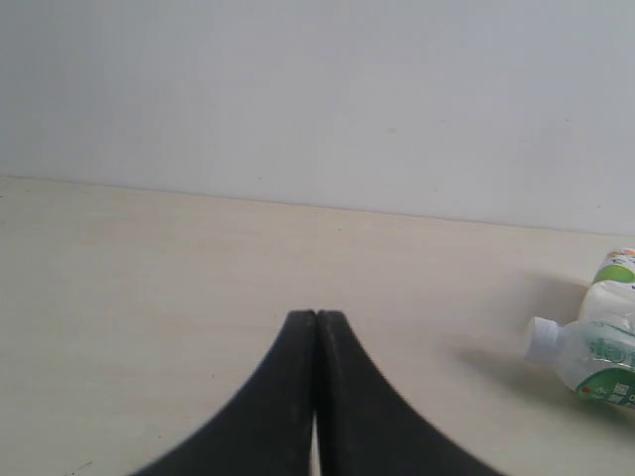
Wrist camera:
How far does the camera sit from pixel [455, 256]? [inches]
around 24.8 inches
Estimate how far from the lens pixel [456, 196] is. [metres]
around 0.733 metres
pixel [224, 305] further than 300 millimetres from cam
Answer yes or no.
yes
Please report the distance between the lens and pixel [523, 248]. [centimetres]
around 67.6 centimetres
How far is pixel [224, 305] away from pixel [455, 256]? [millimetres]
around 312 millimetres
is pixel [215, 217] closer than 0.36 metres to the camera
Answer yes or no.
no
